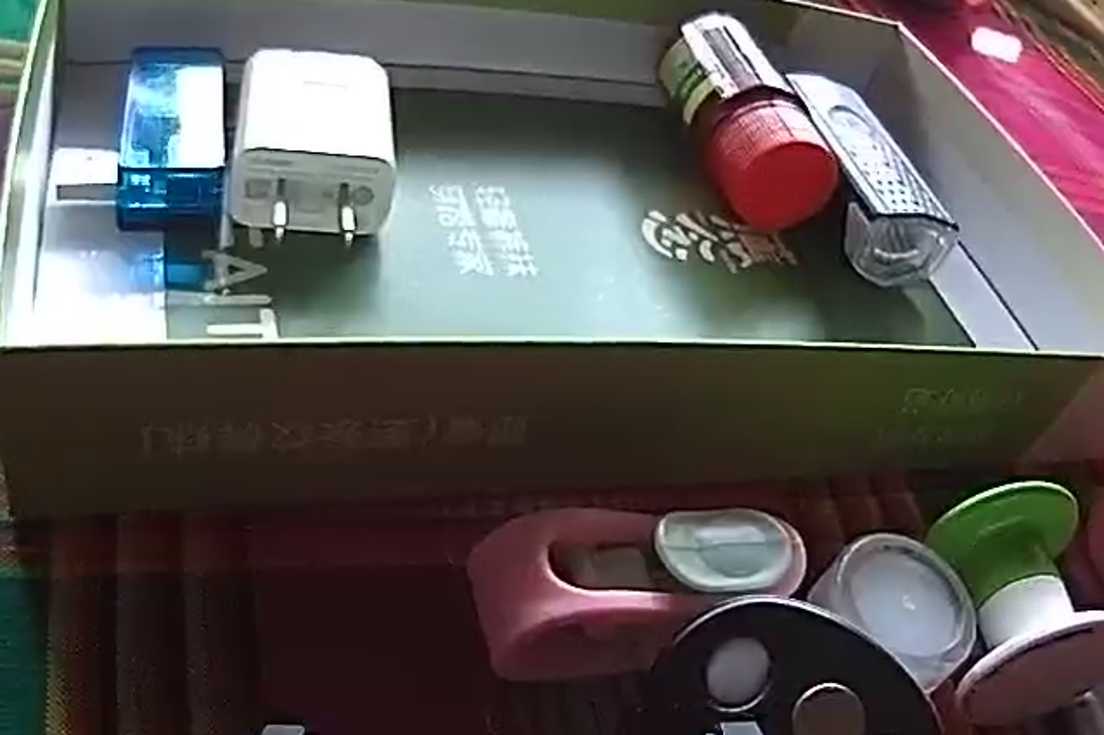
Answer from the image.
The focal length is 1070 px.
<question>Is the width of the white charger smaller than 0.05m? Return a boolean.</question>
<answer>true</answer>
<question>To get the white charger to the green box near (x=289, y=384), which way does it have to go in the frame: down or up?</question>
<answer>down</answer>
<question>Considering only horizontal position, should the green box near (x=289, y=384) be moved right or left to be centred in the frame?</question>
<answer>right</answer>
